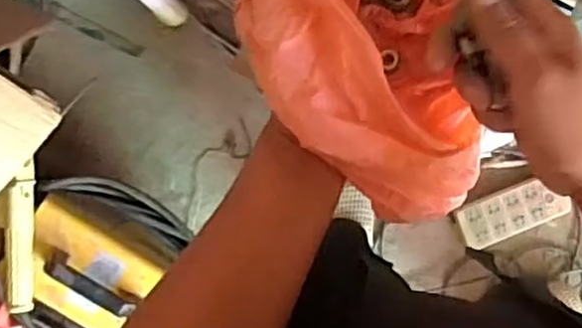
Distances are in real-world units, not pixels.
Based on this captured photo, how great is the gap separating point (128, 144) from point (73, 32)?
0.224 metres

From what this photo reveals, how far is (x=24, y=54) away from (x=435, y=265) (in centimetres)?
84.9

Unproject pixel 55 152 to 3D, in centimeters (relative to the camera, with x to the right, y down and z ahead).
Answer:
(-39.6, -2.4, 123.0)

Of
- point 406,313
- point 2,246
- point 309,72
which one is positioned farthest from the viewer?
point 2,246

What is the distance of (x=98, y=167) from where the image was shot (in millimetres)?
1259

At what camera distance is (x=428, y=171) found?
383 millimetres

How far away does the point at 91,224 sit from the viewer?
1138mm

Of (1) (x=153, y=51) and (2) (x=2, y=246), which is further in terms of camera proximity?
(1) (x=153, y=51)

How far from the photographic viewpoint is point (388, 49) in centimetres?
39.5

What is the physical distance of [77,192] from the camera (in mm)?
1135

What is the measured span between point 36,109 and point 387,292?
1.980 feet

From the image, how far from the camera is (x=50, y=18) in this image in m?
1.256

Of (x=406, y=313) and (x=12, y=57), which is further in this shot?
(x=12, y=57)

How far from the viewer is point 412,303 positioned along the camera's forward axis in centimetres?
62.5

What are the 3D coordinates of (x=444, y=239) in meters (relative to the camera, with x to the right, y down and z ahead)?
(0.302, 0.146, 1.299)

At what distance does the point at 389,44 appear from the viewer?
0.397 meters

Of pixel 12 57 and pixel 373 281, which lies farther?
pixel 12 57

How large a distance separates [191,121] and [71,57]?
240 mm

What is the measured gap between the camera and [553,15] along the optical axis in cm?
32.3

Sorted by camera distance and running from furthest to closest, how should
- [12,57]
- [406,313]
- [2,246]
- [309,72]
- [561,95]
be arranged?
[12,57], [2,246], [406,313], [309,72], [561,95]

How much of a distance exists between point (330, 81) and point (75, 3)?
992mm

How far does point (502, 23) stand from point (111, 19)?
106.1 centimetres

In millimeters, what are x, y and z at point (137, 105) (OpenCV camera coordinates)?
(-277, -111, 1291)
